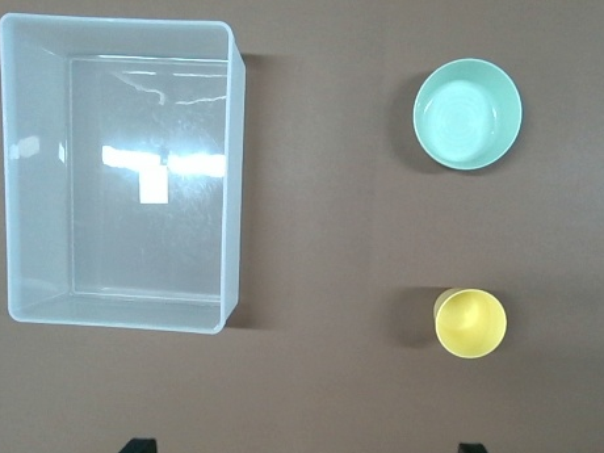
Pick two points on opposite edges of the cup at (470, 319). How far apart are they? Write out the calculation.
Real span ≈ 8.5 cm
Edge pixels: (470, 289), (470, 359)
Span in the image = 359 - 289 = 70 px
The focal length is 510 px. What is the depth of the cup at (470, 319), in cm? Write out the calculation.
Distance = focal length * real span / span in the image = 510 * 8.5 / 70 = 61.9 cm
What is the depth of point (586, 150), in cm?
60.4
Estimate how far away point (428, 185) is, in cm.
61.7
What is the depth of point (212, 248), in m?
0.634
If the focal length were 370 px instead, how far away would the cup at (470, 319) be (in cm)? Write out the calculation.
Distance = focal length * real span / span in the image = 370 * 8.5 / 70 = 44.9 cm
